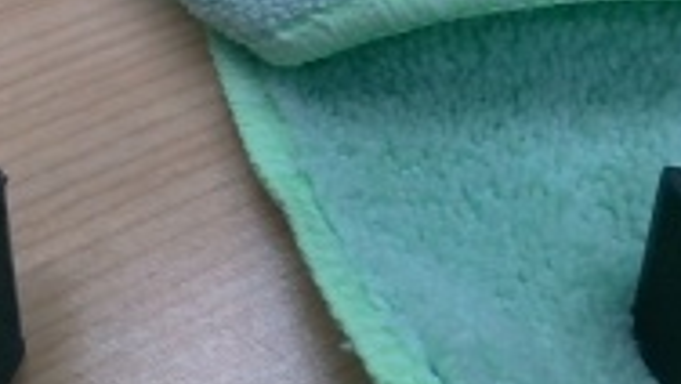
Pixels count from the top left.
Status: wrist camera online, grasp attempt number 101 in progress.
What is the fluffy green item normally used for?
Wiping and cleaning
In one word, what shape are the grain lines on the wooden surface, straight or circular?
Straight
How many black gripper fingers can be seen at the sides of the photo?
Two
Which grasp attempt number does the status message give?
Number 101
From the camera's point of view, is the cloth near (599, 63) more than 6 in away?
nope
